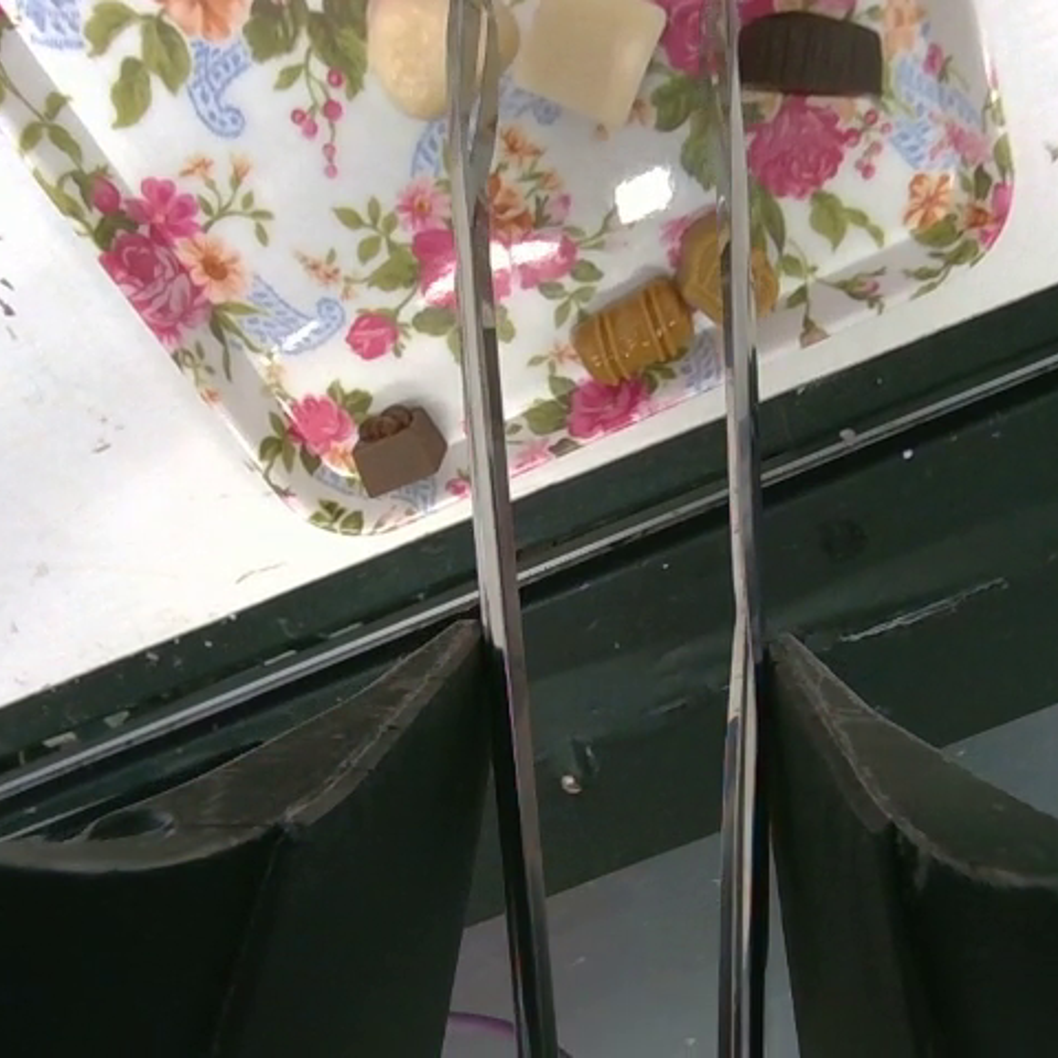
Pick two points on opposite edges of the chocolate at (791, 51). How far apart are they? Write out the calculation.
True span ≈ 3.4 cm
Edge pixels: (739, 49), (882, 57)
Span in pixels = √((882 - 739)² + (57 - 49)²) = 143 px
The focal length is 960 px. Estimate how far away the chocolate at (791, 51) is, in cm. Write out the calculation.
Distance from the camera = focal length · true span / span in pixels = 960 · 3.4 / 143 = 22.8 cm
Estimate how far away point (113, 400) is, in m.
0.259
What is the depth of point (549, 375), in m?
0.270
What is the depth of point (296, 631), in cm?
31.0
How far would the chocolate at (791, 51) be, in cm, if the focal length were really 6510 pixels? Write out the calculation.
Distance from the camera = focal length · true span / span in pixels = 6510 · 3.4 / 143 = 154.8 cm
